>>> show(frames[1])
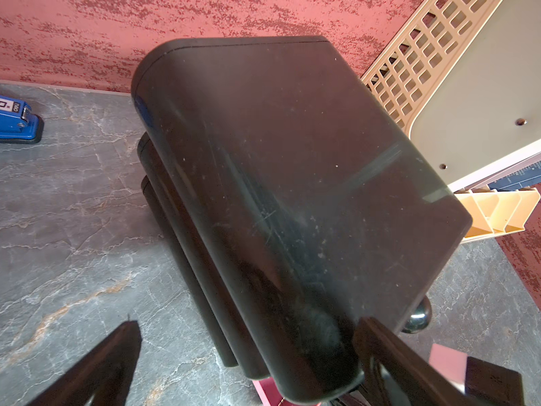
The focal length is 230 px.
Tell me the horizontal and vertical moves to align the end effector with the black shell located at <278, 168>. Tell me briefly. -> I'd say 1.6 cm right and 4.6 cm up.
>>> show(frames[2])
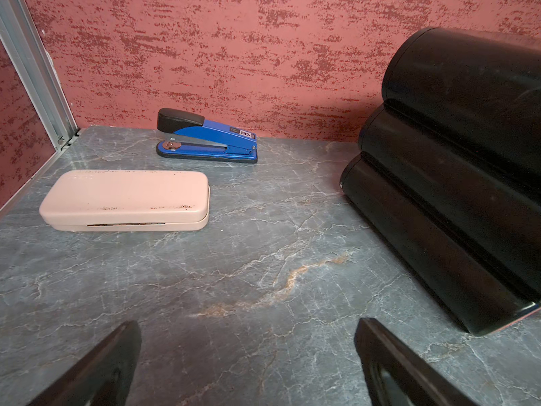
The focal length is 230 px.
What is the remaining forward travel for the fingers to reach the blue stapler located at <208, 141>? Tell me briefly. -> 28.7 cm.
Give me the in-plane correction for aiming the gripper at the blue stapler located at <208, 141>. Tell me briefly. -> You'd go 6.2 cm left and 0.7 cm up.
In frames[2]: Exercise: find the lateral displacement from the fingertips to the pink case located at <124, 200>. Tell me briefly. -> Should be 13.0 cm left.
